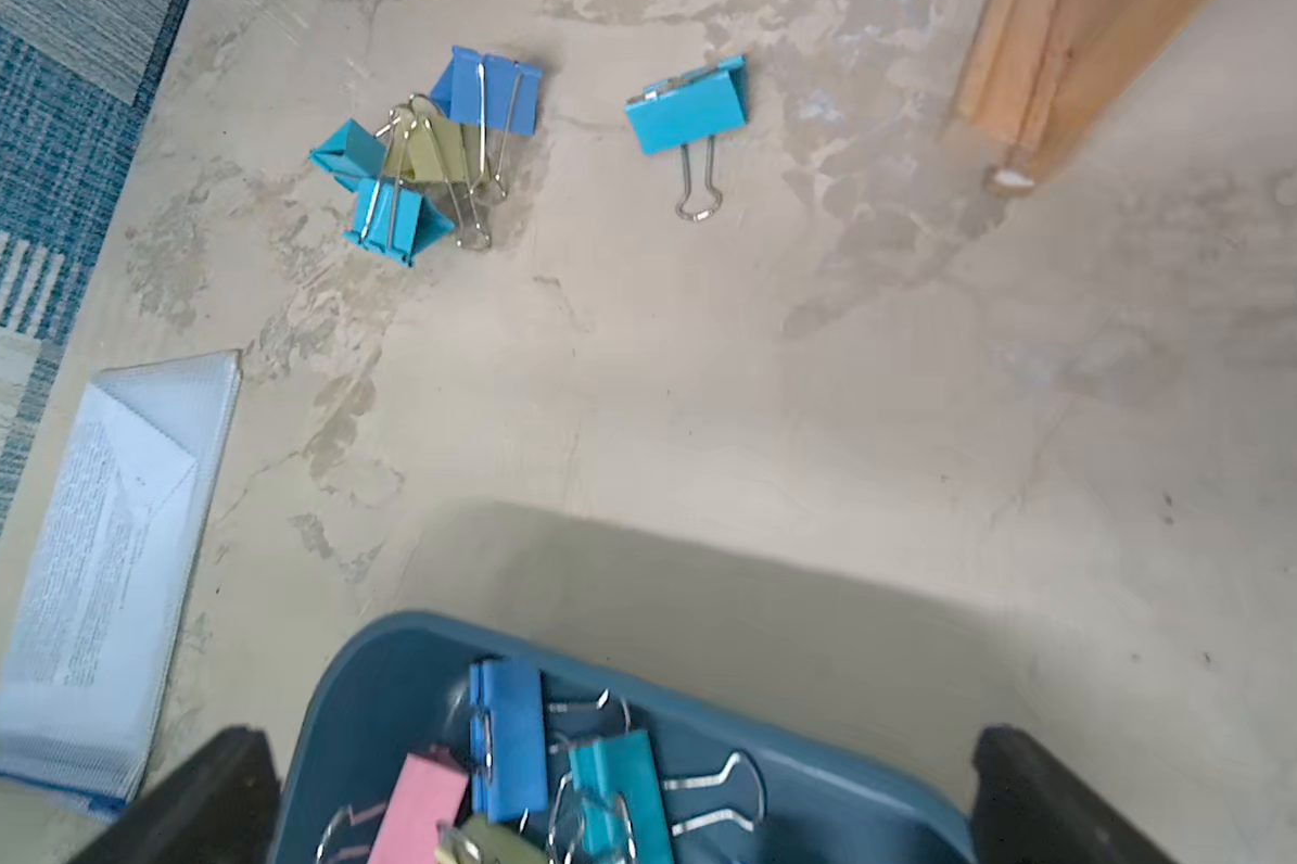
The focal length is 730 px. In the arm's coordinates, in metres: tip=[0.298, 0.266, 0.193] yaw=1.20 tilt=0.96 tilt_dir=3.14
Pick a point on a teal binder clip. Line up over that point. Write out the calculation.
Teal binder clip: pixel (694, 105)
Going straight down, the gripper lands at: (825, 739)
Gap right in the image: about -0.043 m
Gap up in the image: about 0.237 m
Image right, in the arm's axes = (cos(yaw), sin(yaw)) = (cos(1.20), sin(1.20)) = (0.362, 0.932)
Image up, in the arm's axes = (-sin(yaw), cos(yaw)) = (-0.932, 0.362)
Move = gap right * image right + gap up * image up = -0.043 * (0.362, 0.932) + 0.237 * (-0.932, 0.362) = (-0.236, 0.046) m
New position = tip + move = (0.298, 0.266) + (-0.236, 0.046) = (0.062, 0.312) m
Length of the move = sqrt((-0.236)^2 + 0.046^2) = 0.240 m
Lined up before the move (within 0.02 m)? 0.240 >= 0.02, so no
